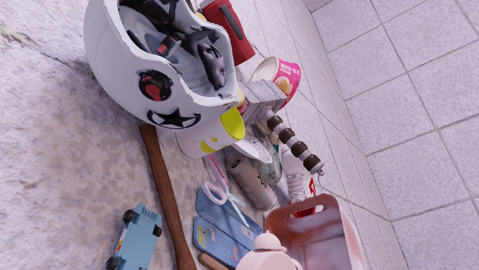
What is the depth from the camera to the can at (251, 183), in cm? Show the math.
Opposite edges: (233, 158), (271, 208)
True size across the line of sight ≈ 14.1 cm
Size in the image = √((271 - 233)² + (208 - 158)²) = 63 px
Focal length ≈ 340 px
Distance from the camera = focal length · true size / size in the image = 340 · 14.1 / 63 = 76.1 cm
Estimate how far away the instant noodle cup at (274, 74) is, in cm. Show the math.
Opposite edges: (261, 61), (295, 93)
True size across the line of sight ≈ 13.6 cm
Size in the image = √((295 - 261)² + (93 - 61)²) = 47 px
Distance from the camera = focal length · true size / size in the image = 340 · 13.6 / 47 = 98.4 cm
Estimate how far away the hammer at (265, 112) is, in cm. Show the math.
Opposite edges: (239, 86), (322, 163)
True size across the line of sight ≈ 27.7 cm
Size in the image = √((322 - 239)² + (163 - 86)²) = 113 px
Distance from the camera = focal length · true size / size in the image = 340 · 27.7 / 113 = 83.3 cm
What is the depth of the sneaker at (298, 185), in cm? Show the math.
Opposite edges: (286, 145), (301, 217)
True size across the line of sight ≈ 19.6 cm
Size in the image = √((301 - 286)² + (217 - 145)²) = 74 px
Distance from the camera = focal length · true size / size in the image = 340 · 19.6 / 74 = 90.1 cm
